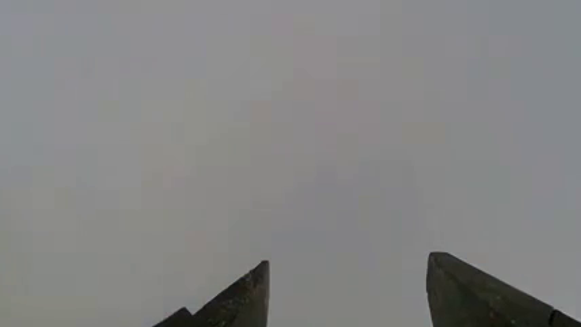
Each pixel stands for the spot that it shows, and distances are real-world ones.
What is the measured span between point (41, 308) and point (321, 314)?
14.0 cm

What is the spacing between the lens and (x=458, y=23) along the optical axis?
0.21 metres

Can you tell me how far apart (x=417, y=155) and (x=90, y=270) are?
0.17m

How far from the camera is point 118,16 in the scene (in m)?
0.22

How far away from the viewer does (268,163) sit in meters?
0.21

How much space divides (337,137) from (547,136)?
102mm

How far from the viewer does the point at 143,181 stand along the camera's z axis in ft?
0.71

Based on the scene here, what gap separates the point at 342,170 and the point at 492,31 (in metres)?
0.10

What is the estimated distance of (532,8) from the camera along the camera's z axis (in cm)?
21.2

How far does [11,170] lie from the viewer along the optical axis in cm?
21.8

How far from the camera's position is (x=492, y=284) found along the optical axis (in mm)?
84

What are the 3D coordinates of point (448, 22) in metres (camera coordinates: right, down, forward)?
(0.076, -0.067, 0.213)

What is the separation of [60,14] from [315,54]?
4.90 inches

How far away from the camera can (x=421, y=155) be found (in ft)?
0.70

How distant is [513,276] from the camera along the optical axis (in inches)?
8.28

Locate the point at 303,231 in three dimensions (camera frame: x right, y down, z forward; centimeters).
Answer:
(0.6, 3.3, 21.3)

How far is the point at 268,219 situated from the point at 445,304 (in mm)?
132

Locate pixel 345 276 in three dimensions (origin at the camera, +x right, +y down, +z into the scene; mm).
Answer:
(27, 55, 212)
